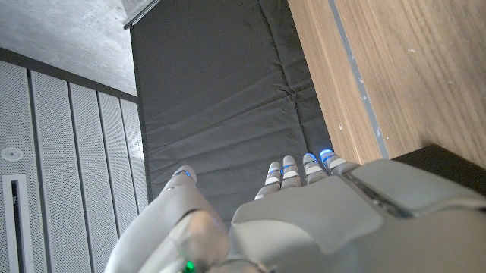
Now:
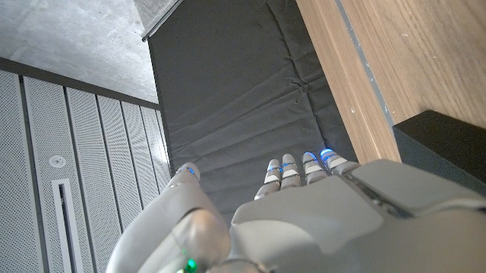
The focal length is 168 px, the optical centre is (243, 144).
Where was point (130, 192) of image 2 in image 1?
[101, 192]
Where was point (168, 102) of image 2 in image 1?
[147, 98]
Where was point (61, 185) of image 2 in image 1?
[14, 181]
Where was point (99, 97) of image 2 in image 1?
[72, 85]
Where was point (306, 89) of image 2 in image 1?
[294, 97]
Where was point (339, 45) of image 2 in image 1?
[331, 56]
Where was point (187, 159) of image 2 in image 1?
[165, 161]
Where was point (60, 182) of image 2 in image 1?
[13, 178]
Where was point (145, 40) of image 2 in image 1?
[127, 28]
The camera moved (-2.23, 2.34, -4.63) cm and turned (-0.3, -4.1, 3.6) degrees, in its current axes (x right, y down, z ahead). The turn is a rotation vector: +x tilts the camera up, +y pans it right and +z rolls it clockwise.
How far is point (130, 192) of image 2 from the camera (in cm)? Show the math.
Same point in image 1: (101, 192)
Lens distortion: small
With the camera's turn undone = (101, 192) rotated by (0.3, 4.1, -3.6) degrees = (124, 196)
Parallax in x = 124 - 130 = -6 px, too small to triangulate
Estimated depth ~ 140.2 cm
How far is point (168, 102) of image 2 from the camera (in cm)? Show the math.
Same point in image 1: (147, 98)
Lens distortion: small
With the camera's turn undone = (147, 98) rotated by (0.3, 4.1, -3.6) degrees = (160, 104)
Parallax in x = 160 - 168 = -8 px, too small to triangulate
Estimated depth ~ 98.9 cm
